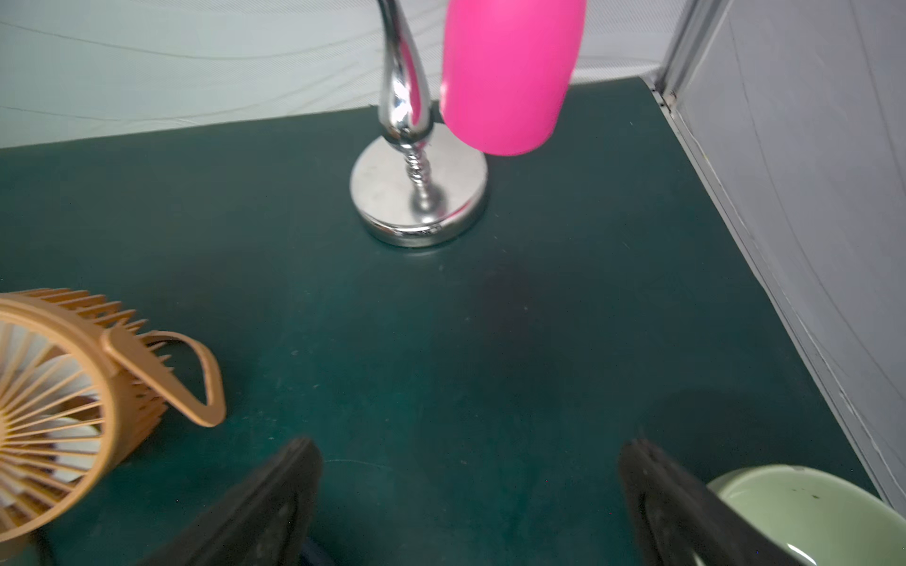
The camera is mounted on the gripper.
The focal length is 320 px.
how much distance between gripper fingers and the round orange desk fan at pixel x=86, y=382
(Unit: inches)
Estimated at 10.1 inches.
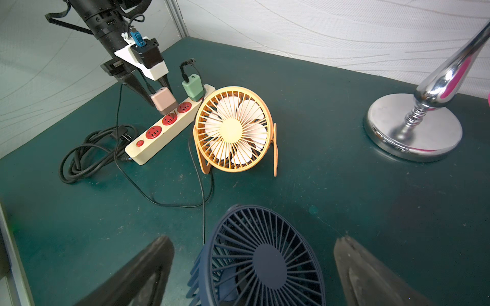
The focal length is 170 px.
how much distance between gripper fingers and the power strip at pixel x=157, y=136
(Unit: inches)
Estimated at 14.6 inches.
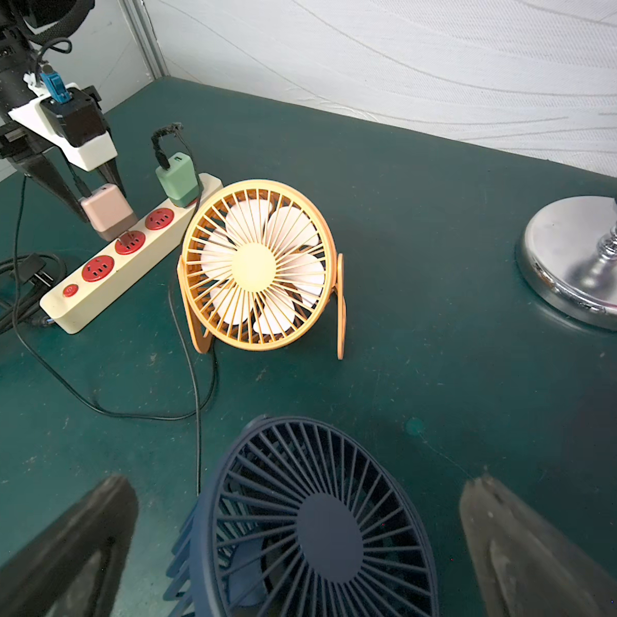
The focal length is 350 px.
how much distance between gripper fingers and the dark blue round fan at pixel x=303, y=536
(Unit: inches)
Estimated at 3.6 inches.
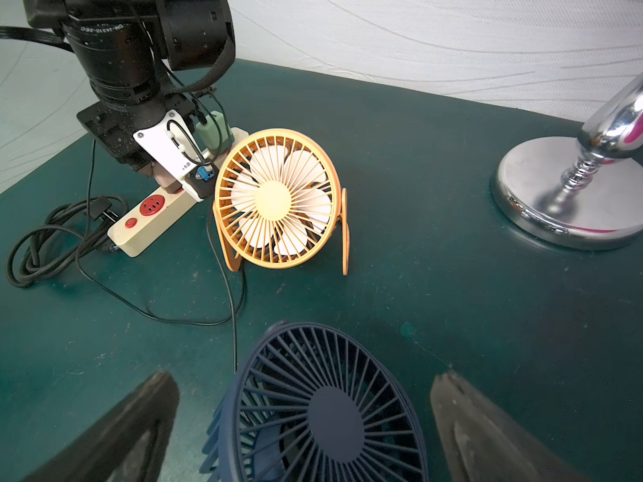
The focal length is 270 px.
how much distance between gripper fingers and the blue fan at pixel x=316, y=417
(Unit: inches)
Estimated at 3.1 inches.
